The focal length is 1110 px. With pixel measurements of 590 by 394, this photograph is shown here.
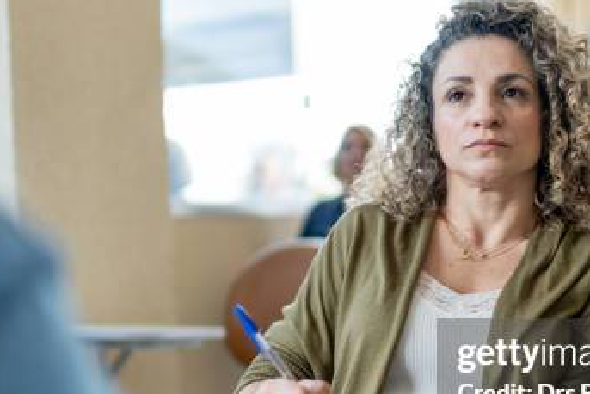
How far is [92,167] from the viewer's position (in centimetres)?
338

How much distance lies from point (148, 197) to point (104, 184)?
0.80 ft

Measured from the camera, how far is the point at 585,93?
175cm

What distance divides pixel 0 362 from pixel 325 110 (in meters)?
5.06

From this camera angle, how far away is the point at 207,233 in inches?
170

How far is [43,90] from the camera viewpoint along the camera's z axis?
3175mm

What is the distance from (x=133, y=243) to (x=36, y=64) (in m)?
0.70

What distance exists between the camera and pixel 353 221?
5.66ft

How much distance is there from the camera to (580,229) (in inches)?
65.4

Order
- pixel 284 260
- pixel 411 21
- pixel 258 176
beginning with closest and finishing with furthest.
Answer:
1. pixel 284 260
2. pixel 258 176
3. pixel 411 21

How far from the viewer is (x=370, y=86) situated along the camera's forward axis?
587cm

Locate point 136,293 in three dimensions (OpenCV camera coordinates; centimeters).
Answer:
(-51, 31, 356)

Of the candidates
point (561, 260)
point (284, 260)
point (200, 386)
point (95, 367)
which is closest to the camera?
point (95, 367)

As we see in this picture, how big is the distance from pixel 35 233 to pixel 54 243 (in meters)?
0.01

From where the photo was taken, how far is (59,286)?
1.61 ft

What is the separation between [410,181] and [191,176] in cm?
269

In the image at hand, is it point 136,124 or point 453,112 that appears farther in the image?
point 136,124

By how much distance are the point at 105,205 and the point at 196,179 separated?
1.01 m

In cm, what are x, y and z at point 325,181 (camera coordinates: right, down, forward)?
(15, -7, 538)

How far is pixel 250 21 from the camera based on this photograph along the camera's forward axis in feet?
16.2

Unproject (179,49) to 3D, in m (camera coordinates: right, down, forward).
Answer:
(-0.45, -0.58, 4.41)

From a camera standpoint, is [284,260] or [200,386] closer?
[284,260]

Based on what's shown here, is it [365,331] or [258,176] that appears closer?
[365,331]
